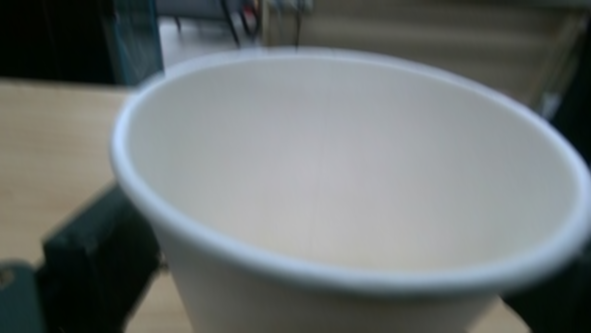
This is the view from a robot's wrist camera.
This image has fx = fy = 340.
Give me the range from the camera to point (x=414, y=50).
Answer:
about 142.1 cm
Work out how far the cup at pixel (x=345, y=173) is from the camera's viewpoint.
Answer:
about 11.0 cm
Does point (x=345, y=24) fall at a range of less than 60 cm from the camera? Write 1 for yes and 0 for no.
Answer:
0
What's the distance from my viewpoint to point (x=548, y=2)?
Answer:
about 130.9 cm
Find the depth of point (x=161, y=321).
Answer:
about 14.4 cm
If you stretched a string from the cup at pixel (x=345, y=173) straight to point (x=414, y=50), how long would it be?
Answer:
about 147.7 cm
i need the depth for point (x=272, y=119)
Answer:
about 9.8 cm
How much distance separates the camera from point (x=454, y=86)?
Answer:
about 8.8 cm
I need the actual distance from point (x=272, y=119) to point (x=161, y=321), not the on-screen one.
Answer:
about 10.6 cm
